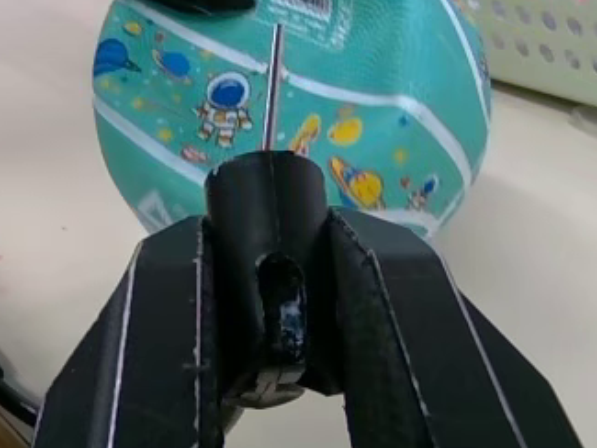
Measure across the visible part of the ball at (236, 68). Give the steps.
Physical span: about 16.2 cm
Edge pixels: (94, 65), (487, 75)
Apparent span = sqrt((487 - 94)^2 + (75 - 65)^2) = 393 px
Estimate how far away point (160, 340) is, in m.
0.068
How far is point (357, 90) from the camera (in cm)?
27.0
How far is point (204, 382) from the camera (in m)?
0.064
